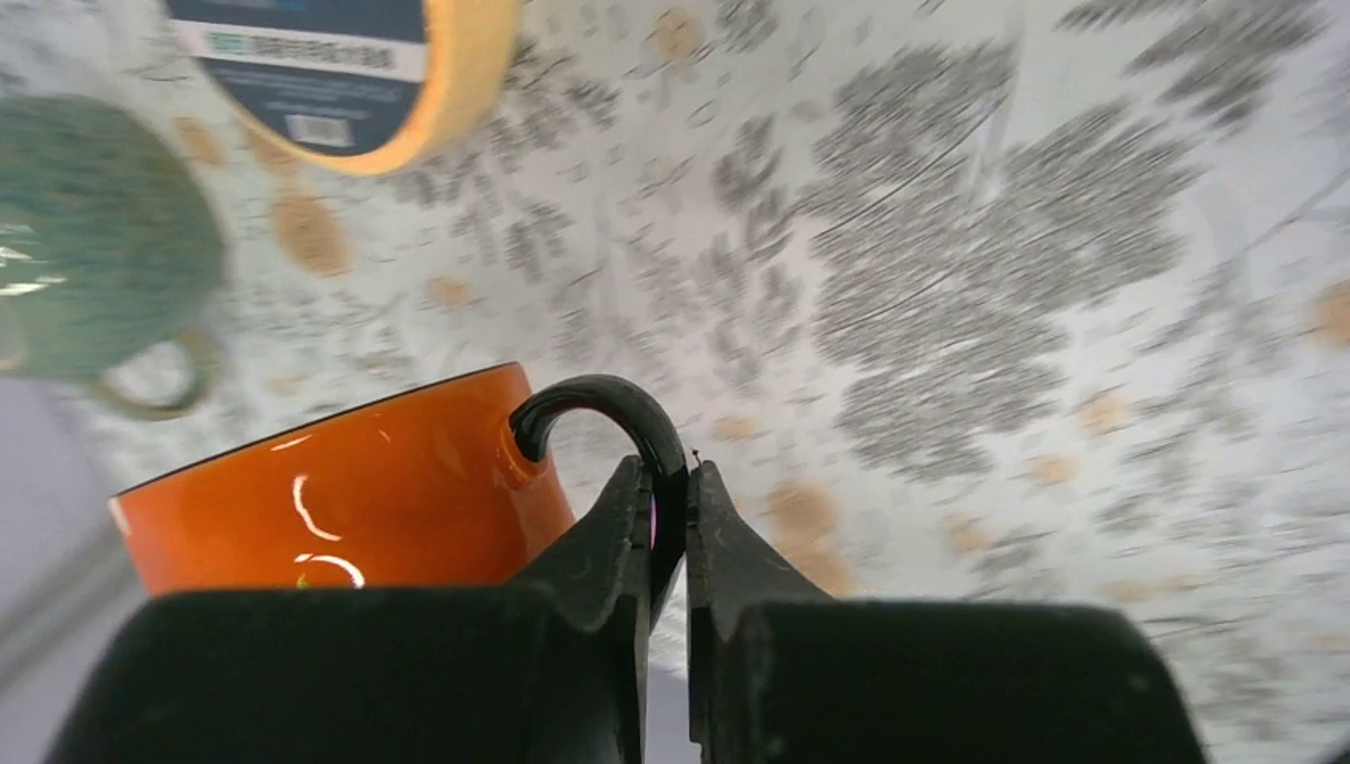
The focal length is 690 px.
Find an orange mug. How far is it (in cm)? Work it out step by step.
Pixel: (343, 478)
Endpoints: (141, 576), (670, 424)
Size in pixels = sqrt((670 - 141)^2 + (576 - 424)^2) = 550 px
Physical size ≈ 10.4 cm
Depth = focal length * physical size / size in pixels = 690 * 10.4 / 550 = 13.0 cm
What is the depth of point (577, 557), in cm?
9.1
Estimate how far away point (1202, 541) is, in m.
0.245
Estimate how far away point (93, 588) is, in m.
0.494
